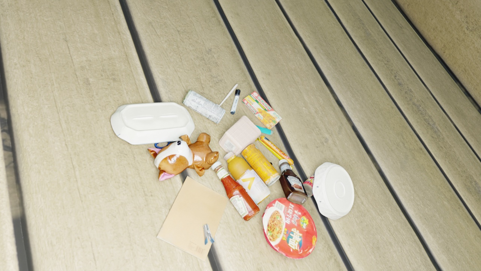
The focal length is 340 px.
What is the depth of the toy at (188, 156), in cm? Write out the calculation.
Edges: (158, 176), (219, 154)
Actual size ≈ 19.3 cm
Size in pixels = √((219 − 158)² + (176 − 154)²) = 65 px
Depth = focal length × actual size ÷ size in pixels = 340 × 19.3 ÷ 65 = 101.0 cm
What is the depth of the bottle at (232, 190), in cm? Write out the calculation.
Edges: (213, 164), (253, 216)
Actual size ≈ 20.8 cm
Size in pixels = √((253 − 213)² + (216 − 164)²) = 66 px
Depth = focal length × actual size ÷ size in pixels = 340 × 20.8 ÷ 66 = 107.2 cm
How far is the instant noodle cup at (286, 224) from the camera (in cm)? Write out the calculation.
Edges: (285, 198), (286, 256)
Actual size ≈ 18.2 cm
Size in pixels = √((286 − 285)² + (256 − 198)²) = 58 px
Depth = focal length × actual size ÷ size in pixels = 340 × 18.2 ÷ 58 = 106.7 cm
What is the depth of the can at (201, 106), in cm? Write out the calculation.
Edges: (185, 95), (222, 117)
Actual size ≈ 15.0 cm
Size in pixels = √((222 − 185)² + (117 − 95)²) = 43 px
Depth = focal length × actual size ÷ size in pixels = 340 × 15.0 ÷ 43 = 118.6 cm
